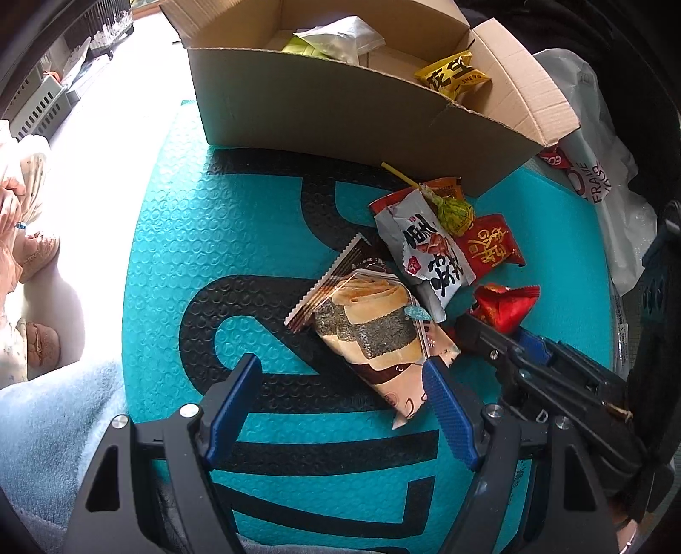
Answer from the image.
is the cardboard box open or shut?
The cardboard box is open at the top.
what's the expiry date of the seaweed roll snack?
Can't tell from the photo.
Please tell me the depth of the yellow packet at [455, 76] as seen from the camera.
177 mm.
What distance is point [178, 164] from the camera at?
150 mm.
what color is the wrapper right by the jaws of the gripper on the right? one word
Red
